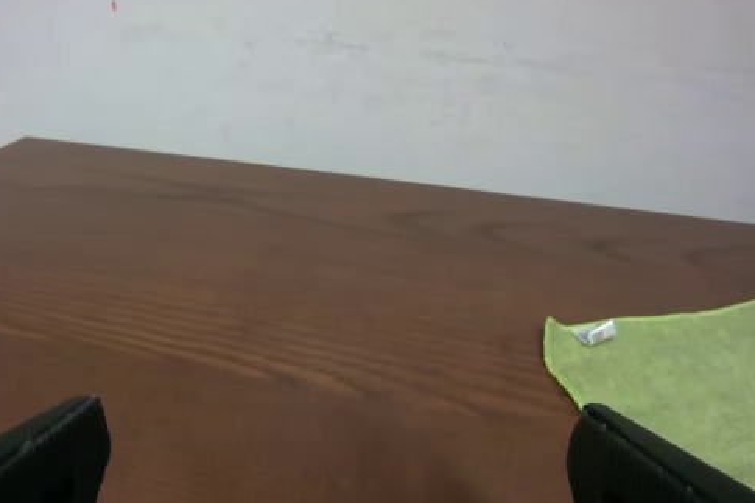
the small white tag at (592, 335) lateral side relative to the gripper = right
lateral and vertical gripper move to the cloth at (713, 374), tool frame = right by 10.5 in, down by 6.4 in
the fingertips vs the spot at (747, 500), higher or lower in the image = higher
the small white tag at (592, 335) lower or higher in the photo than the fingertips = higher
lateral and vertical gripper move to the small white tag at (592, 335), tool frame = right by 7.7 in, down by 6.1 in
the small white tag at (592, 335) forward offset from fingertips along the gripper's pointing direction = 9.6 in
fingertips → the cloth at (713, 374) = 14.7 in
